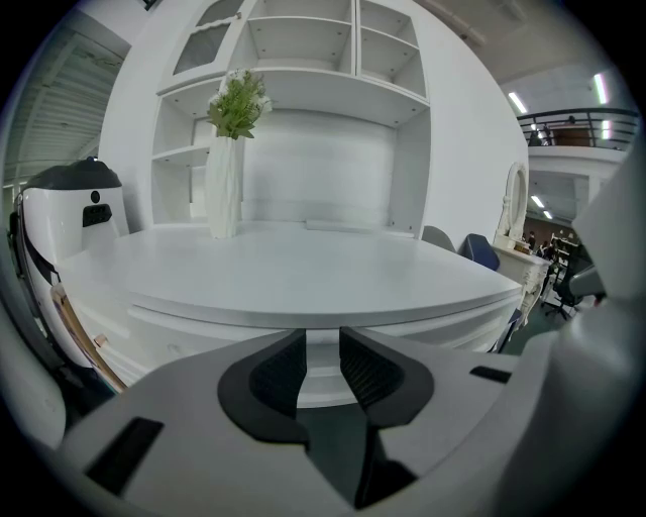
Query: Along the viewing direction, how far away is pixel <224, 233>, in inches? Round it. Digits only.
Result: 11
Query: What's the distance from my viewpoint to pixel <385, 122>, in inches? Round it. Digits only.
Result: 21
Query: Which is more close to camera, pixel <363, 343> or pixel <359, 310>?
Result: pixel <363, 343>
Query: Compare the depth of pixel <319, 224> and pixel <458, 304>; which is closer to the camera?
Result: pixel <458, 304>
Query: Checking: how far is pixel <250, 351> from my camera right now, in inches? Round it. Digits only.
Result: 3
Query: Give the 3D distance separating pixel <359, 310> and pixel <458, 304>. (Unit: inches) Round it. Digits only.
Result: 5
